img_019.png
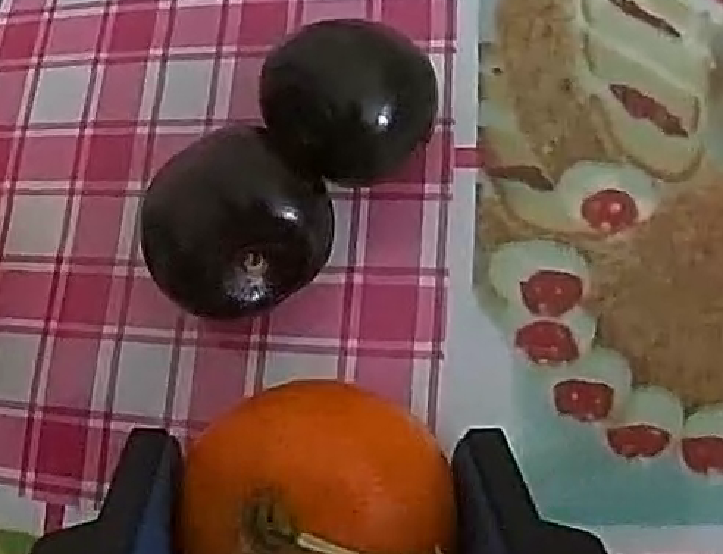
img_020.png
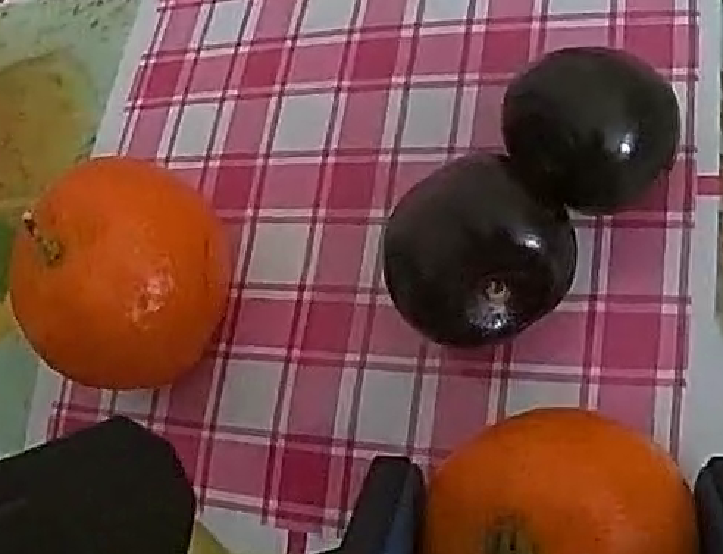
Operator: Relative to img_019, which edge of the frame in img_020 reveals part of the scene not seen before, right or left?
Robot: left
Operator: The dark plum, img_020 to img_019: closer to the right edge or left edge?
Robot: left edge
